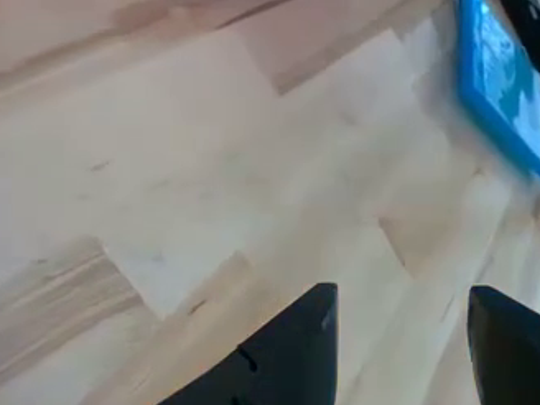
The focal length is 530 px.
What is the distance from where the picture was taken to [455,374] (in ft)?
1.033

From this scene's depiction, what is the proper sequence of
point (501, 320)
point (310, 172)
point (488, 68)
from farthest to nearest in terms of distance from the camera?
1. point (488, 68)
2. point (310, 172)
3. point (501, 320)

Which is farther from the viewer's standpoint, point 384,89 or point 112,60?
point 384,89

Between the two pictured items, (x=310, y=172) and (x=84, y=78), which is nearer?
(x=84, y=78)

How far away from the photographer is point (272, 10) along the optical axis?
0.309m

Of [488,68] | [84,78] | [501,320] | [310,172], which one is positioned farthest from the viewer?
[488,68]

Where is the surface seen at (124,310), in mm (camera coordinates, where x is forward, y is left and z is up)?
(200, 51, -39)

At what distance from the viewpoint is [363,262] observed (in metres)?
0.293

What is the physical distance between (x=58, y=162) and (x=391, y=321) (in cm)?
18.6

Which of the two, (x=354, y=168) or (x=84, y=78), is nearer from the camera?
(x=84, y=78)

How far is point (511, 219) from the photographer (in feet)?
1.428

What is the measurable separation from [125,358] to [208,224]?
0.213ft

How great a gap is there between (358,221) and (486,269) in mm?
143

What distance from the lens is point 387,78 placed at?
0.372 meters

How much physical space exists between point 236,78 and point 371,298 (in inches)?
5.35

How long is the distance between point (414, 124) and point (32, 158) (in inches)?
10.20

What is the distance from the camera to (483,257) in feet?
1.259

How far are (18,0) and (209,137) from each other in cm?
8.7

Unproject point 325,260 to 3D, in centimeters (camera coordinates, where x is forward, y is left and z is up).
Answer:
(27.3, -2.9, -3.0)

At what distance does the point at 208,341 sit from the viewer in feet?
0.712

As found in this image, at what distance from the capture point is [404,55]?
0.397 metres

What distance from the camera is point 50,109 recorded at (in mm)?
207

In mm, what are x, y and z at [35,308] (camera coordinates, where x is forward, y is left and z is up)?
(182, 73, -34)
